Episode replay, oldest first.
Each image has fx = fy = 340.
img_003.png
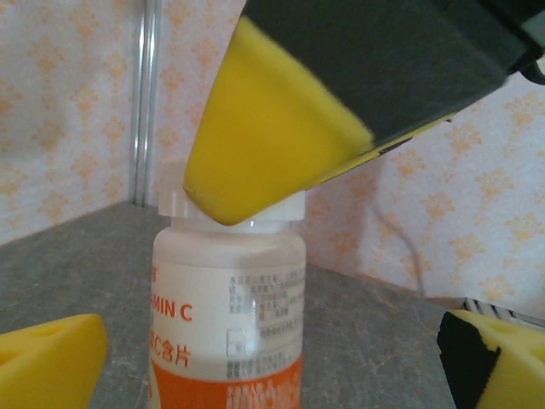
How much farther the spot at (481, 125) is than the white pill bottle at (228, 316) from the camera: 46.6 cm.
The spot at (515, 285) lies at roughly 59.7 cm from the camera.
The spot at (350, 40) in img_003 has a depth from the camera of 6.5 cm.
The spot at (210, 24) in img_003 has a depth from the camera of 64.0 cm.
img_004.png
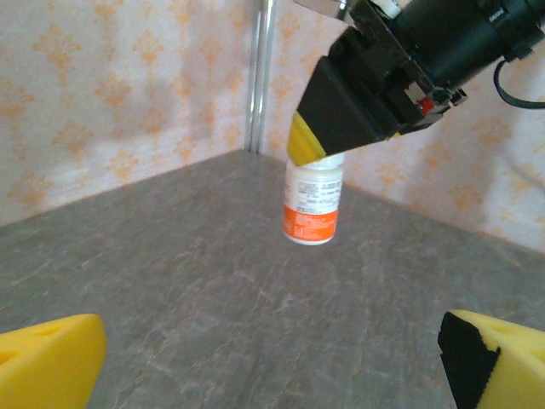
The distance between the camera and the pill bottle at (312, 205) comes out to 25.0 cm.
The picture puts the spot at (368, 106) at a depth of 19.2 cm.
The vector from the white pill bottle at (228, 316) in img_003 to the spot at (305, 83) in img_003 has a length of 5.6 cm.
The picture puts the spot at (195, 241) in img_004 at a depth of 46.5 cm.
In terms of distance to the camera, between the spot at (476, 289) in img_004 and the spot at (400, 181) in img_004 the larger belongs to the spot at (400, 181) in img_004.
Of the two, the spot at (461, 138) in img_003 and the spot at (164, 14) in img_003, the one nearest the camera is the spot at (461, 138) in img_003.
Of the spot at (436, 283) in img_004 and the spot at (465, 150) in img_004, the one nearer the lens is the spot at (436, 283) in img_004.
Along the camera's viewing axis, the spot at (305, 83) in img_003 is 6.4 cm out.
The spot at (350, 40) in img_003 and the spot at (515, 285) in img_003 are 70.6 cm apart.
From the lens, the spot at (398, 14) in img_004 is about 18.4 cm away.
